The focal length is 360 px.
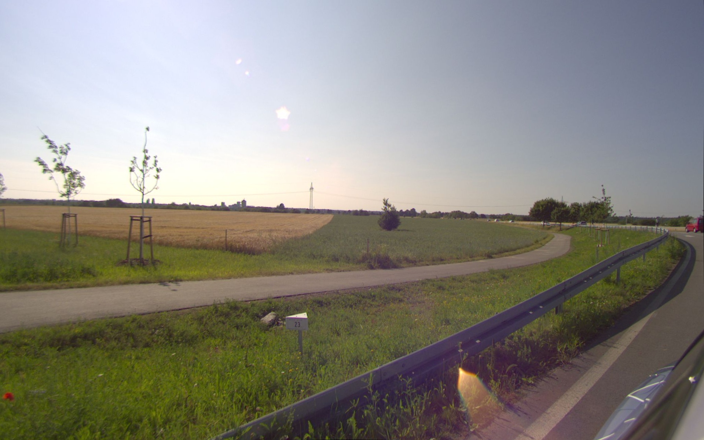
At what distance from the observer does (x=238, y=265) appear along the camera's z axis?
14055mm

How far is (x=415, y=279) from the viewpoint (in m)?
12.3

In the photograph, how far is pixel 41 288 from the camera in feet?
28.3

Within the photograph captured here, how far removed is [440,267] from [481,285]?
505cm

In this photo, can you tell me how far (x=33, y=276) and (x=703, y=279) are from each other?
16556 mm

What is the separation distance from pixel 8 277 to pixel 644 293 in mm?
14508

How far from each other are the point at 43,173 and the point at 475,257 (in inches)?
1016

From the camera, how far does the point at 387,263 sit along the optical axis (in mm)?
16858

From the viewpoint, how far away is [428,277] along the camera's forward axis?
12747 millimetres

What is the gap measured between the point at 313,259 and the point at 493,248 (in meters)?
18.3

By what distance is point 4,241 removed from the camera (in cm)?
2078

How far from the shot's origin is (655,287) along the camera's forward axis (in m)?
7.75

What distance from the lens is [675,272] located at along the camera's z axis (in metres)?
9.80

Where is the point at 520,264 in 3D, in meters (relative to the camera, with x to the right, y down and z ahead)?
(9.87, 2.68, 20.74)

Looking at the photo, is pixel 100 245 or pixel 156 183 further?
pixel 100 245

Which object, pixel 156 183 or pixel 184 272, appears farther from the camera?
pixel 156 183

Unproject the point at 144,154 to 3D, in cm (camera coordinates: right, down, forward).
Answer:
(-797, -233, 1430)

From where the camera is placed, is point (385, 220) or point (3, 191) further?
point (385, 220)

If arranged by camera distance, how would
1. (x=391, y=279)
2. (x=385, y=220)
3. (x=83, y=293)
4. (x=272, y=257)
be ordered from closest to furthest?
(x=83, y=293), (x=391, y=279), (x=272, y=257), (x=385, y=220)

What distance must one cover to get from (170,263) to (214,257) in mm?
3103

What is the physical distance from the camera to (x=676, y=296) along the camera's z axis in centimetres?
689

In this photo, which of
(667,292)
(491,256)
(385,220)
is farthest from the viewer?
(385,220)

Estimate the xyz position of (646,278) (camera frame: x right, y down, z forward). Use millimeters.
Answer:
(6970, 1397, 8482)
